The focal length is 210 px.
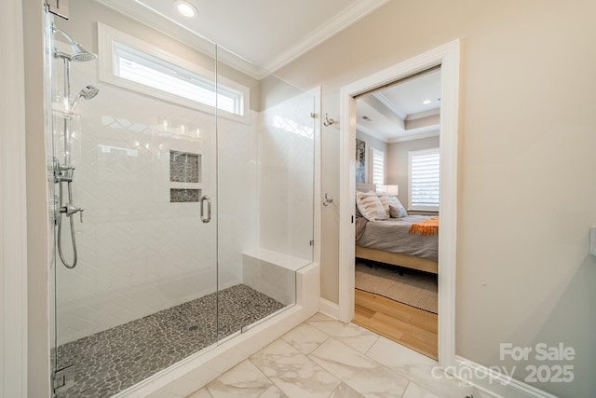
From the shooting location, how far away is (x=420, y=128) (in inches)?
176

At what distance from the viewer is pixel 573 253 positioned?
3.34 feet

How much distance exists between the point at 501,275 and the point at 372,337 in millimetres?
1003

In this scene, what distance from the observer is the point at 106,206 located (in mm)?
1708

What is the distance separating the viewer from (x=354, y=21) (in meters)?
1.79

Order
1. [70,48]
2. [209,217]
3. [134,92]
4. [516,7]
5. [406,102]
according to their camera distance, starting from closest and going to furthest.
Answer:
[516,7]
[70,48]
[134,92]
[209,217]
[406,102]

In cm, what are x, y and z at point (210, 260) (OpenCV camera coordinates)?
(-95, 67, 231)

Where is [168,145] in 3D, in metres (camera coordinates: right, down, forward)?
(-1.24, -0.50, 2.02)

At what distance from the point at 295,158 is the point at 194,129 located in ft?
3.56

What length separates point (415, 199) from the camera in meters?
5.02

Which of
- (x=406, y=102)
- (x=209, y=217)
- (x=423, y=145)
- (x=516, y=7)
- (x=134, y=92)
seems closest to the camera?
(x=516, y=7)

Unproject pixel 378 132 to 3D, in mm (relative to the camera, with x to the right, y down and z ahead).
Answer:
(1839, -1510, 4855)

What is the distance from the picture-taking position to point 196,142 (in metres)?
2.20

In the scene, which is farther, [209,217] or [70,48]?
[209,217]

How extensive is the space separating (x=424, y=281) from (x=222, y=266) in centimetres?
252

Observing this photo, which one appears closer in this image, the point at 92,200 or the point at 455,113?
the point at 455,113

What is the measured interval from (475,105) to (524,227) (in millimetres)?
734

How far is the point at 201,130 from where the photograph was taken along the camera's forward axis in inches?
87.3

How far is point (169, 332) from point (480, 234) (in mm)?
2291

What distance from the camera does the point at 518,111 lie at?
44.8 inches

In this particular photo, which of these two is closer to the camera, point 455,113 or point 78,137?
point 455,113

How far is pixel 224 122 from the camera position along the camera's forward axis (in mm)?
2387

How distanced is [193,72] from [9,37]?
5.91ft
